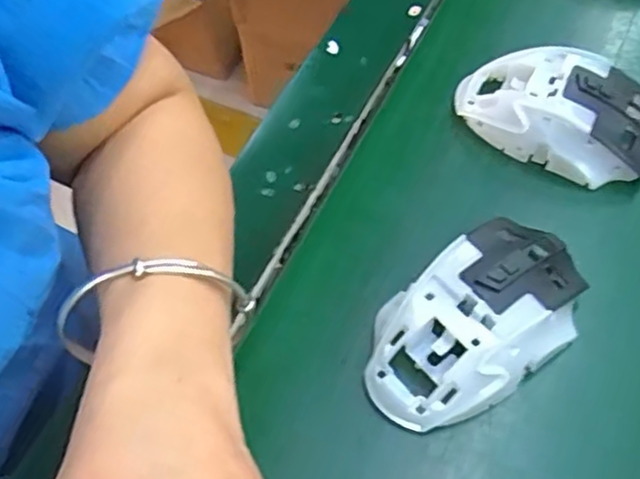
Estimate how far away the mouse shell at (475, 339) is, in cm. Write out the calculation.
Edge pixels: (374, 407), (565, 246)
Actual size ≈ 11.4 cm
Apparent size = √((565 − 374)² + (407 − 246)²) = 250 px
Focal length ≈ 670 px
Depth = focal length × actual size ÷ apparent size = 670 × 11.4 ÷ 250 = 30.6 cm
